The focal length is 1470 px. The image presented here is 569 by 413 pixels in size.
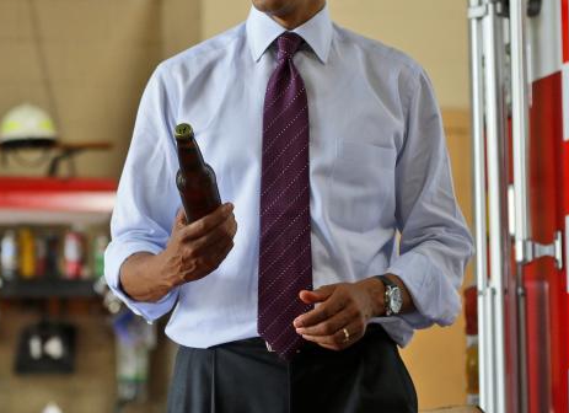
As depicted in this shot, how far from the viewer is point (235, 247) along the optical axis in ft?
7.65

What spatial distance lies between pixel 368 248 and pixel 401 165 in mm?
168

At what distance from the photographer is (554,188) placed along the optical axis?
10.2 feet

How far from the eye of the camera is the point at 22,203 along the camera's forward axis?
7.33 m

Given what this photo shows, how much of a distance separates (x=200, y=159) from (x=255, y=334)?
360mm

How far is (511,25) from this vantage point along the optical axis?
3124 mm

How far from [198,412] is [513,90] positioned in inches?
47.0

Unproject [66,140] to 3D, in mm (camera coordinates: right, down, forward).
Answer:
(-1247, -376, 8380)

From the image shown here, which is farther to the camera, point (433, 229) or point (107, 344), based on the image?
point (107, 344)

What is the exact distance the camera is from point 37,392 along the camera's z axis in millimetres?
8255

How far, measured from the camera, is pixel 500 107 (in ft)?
10.2

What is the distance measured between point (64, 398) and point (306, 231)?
20.3ft

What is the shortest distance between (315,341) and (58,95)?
642cm

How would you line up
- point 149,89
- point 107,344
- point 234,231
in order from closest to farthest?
1. point 234,231
2. point 149,89
3. point 107,344

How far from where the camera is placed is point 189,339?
2.29m

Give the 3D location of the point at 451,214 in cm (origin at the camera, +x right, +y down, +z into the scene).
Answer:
(27, 1, 240)

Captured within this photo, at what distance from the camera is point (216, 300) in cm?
229

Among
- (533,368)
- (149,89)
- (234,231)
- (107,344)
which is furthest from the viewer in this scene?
(107,344)

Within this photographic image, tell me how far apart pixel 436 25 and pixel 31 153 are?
95.0 inches

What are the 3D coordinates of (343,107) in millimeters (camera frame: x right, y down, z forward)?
(95, -160, 2396)

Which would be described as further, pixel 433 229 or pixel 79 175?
pixel 79 175

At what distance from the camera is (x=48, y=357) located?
815cm

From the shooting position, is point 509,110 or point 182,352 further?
point 509,110
